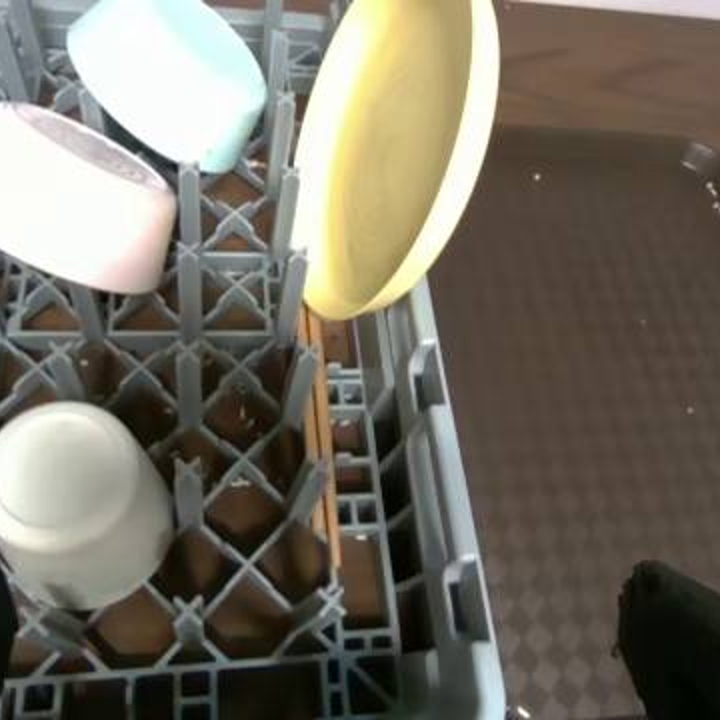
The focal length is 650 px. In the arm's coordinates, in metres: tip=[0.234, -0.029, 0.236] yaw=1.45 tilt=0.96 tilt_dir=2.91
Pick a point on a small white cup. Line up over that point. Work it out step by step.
Small white cup: at (75, 497)
Going straight down, the gripper lands at: (234, 673)
Error right in the image ~ -0.065 m
Error up in the image ~ 0.052 m
Image right, in the arm's axes = (cos(yaw), sin(yaw)) = (cos(1.45), sin(1.45)) = (0.121, 0.993)
Image up, in the arm's axes = (-sin(yaw), cos(yaw)) = (-0.993, 0.121)
Move = error right * image right + error up * image up = -0.065 * (0.121, 0.993) + 0.052 * (-0.993, 0.121) = (-0.060, -0.058) m
Target = tip + move = (0.234, -0.029) + (-0.060, -0.058) = (0.174, -0.087) m
Distance to move = sqrt((-0.060)**2 + (-0.058)**2) = 0.083 m
Lined up before the move (within 0.02 m)? 0.083 >= 0.02, so no
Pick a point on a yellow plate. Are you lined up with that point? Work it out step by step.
Yellow plate: at (395, 137)
Going straight down, the gripper lands at: (234, 673)
Error right in the image ~ 0.063 m
Error up in the image ~ 0.252 m
Image right, in the arm's axes = (cos(yaw), sin(yaw)) = (cos(1.45), sin(1.45)) = (0.121, 0.993)
Image up, in the arm's axes = (-sin(yaw), cos(yaw)) = (-0.993, 0.121)
Move = error right * image right + error up * image up = 0.063 * (0.121, 0.993) + 0.252 * (-0.993, 0.121) = (-0.243, 0.093) m
Target = tip + move = (0.234, -0.029) + (-0.243, 0.093) = (-0.009, 0.064) m
Distance to move = sqrt((-0.243)**2 + 0.093**2) = 0.260 m
Lined up (within 0.02 m)? 0.260 >= 0.02, so no
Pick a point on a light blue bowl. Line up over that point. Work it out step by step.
Light blue bowl: at (167, 67)
Going straight down, the gripper lands at: (234, 673)
Error right in the image ~ -0.058 m
Error up in the image ~ 0.282 m
Image right, in the arm's axes = (cos(yaw), sin(yaw)) = (cos(1.45), sin(1.45)) = (0.121, 0.993)
Image up, in the arm's axes = (-sin(yaw), cos(yaw)) = (-0.993, 0.121)
Move = error right * image right + error up * image up = -0.058 * (0.121, 0.993) + 0.282 * (-0.993, 0.121) = (-0.287, -0.023) m
Target = tip + move = (0.234, -0.029) + (-0.287, -0.023) = (-0.053, -0.052) m
Distance to move = sqrt((-0.287)**2 + (-0.023)**2) = 0.288 m
Lined up before the move (within 0.02 m)? 0.288 >= 0.02, so no
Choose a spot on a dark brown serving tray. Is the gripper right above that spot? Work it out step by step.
Dark brown serving tray: at (669, 441)
Going straight down, the gripper lands at: (234, 673)
Error right in the image ~ 0.261 m
Error up in the image ~ 0.134 m
Image right, in the arm's axes = (cos(yaw), sin(yaw)) = (cos(1.45), sin(1.45)) = (0.121, 0.993)
Image up, in the arm's axes = (-sin(yaw), cos(yaw)) = (-0.993, 0.121)
Move = error right * image right + error up * image up = 0.261 * (0.121, 0.993) + 0.134 * (-0.993, 0.121) = (-0.101, 0.275) m
Target = tip + move = (0.234, -0.029) + (-0.101, 0.275) = (0.133, 0.246) m
Distance to move = sqrt((-0.101)**2 + 0.275**2) = 0.293 m
Lined up (within 0.02 m)? 0.293 >= 0.02, so no
